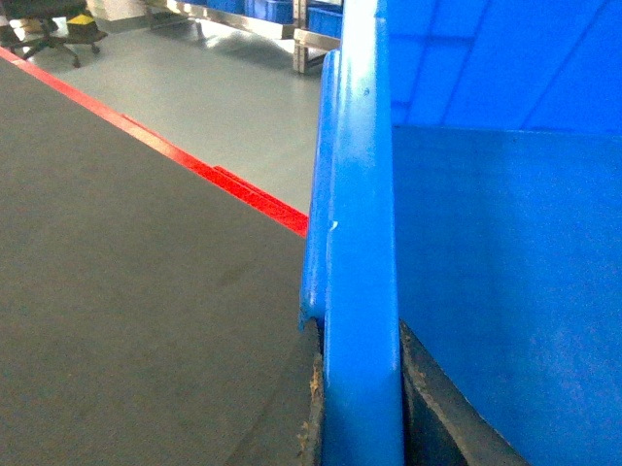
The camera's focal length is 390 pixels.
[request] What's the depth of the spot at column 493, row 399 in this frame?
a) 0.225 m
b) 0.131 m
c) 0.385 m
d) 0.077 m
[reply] a) 0.225 m
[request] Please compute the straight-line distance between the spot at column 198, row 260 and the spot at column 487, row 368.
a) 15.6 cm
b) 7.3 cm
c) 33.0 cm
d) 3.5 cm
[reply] c) 33.0 cm
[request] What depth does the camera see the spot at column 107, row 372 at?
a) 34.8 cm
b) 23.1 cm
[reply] a) 34.8 cm
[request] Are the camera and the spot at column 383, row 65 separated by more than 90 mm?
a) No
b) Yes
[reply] b) Yes
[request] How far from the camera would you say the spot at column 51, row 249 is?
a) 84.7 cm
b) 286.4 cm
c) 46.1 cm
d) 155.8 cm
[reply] c) 46.1 cm
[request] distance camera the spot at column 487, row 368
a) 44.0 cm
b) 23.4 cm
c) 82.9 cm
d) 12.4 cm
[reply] b) 23.4 cm
